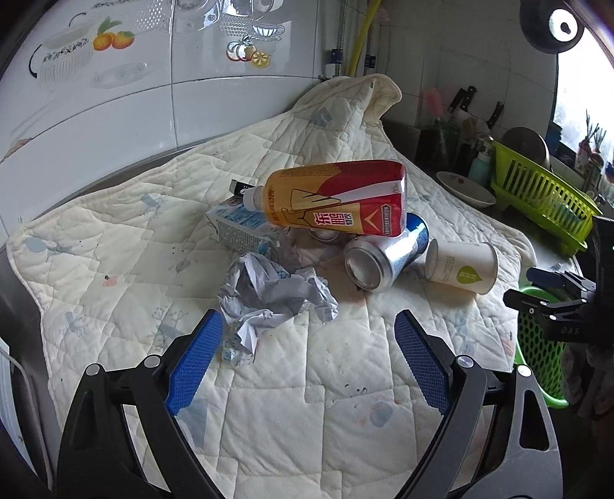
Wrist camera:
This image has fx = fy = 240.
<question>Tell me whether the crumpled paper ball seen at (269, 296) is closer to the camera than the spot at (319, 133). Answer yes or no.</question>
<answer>Yes</answer>
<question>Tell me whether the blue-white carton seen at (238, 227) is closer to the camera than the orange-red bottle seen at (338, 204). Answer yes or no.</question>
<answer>No</answer>
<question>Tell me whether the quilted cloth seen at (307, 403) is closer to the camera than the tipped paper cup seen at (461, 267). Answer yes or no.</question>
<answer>Yes</answer>
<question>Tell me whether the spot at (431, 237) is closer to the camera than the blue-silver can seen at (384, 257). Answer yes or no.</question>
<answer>No</answer>
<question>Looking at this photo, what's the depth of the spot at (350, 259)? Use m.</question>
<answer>0.252 m</answer>
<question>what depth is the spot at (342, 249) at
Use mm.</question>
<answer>313 mm</answer>
